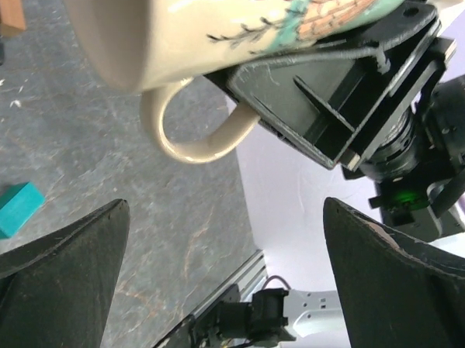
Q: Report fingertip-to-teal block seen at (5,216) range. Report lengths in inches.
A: 9.4
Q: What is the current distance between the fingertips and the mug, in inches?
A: 3.3
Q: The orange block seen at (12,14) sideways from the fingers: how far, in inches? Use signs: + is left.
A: 8.4
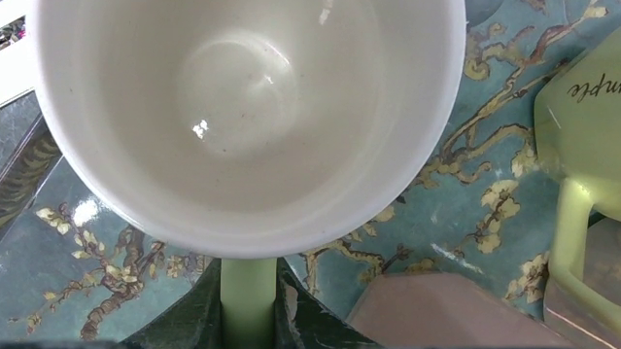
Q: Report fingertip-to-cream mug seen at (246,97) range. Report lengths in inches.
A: 2.3
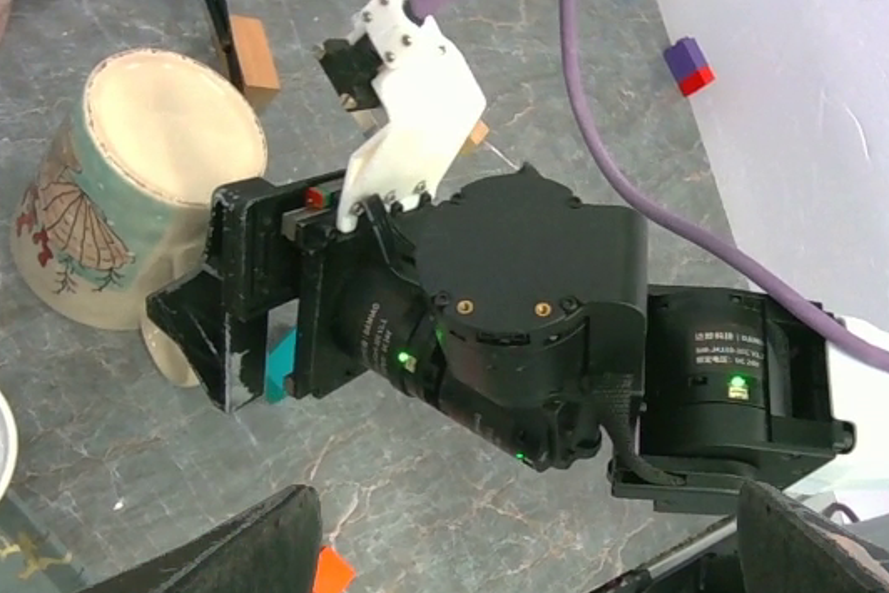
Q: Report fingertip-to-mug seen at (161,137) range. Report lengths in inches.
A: 9.7
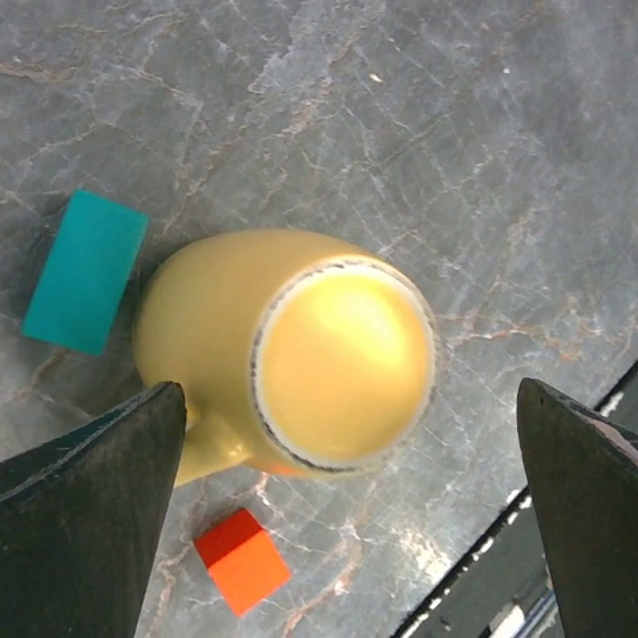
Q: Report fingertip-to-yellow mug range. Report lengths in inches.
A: 1.1
